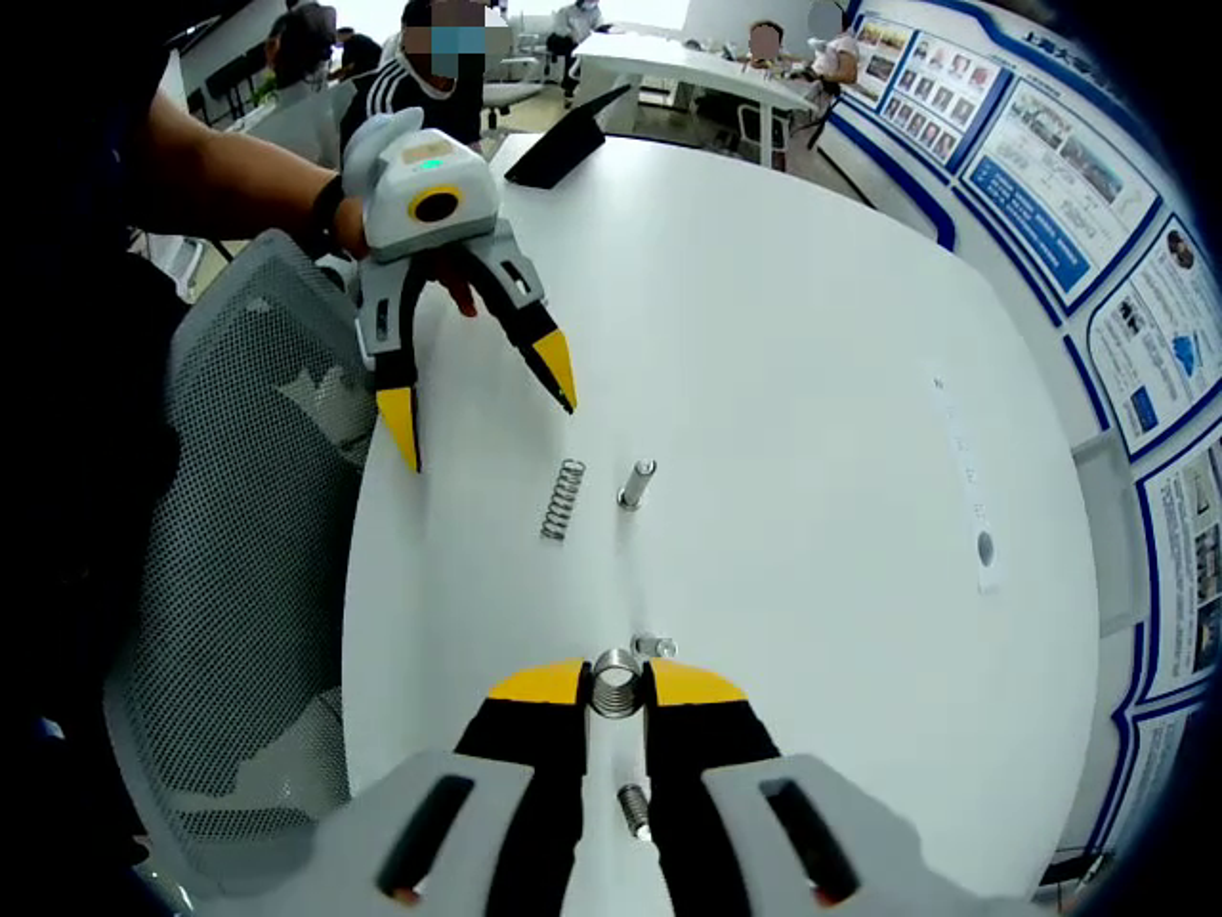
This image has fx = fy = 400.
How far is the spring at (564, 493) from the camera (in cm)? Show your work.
Real span ≈ 5.4 cm
Opposite edges: (551, 537), (574, 460)
Apparent span = √((574 - 551)² + (537 - 460)²) = 80 px
Distance from the camera = focal length · real span / apparent span = 400 · 5.4 / 80 = 27.0 cm
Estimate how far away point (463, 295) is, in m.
0.25
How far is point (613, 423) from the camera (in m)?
0.29
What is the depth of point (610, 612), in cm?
24.0
